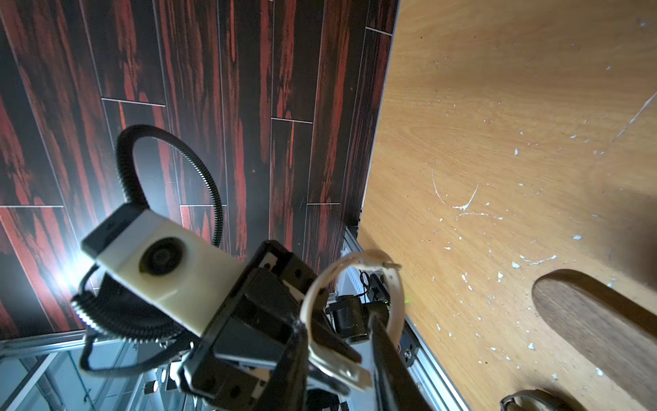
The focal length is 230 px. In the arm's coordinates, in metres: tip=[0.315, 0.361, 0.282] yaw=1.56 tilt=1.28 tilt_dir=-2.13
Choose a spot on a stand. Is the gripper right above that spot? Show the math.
Stand: at (597, 320)
Where the gripper would land: (594, 291)
Gap right in the picture: about 0.000 m
Gap up in the picture: about -0.018 m
Picture right, in the arm's axes = (cos(yaw), sin(yaw)) = (cos(1.56), sin(1.56)) = (0.011, 1.000)
Picture up, in the arm's axes = (-sin(yaw), cos(yaw)) = (-1.000, 0.011)
Move = gap right * picture right + gap up * picture up = 0.000 * (0.011, 1.000) + (-0.018) * (-1.000, 0.011) = (0.018, 0.000) m
New position = tip + move = (0.315, 0.361) + (0.018, 0.000) = (0.333, 0.361) m
Distance to move = sqrt(0.018^2 + 0.000^2) = 0.018 m
Lined up (within 0.02 m)? 0.018 < 0.02, so yes
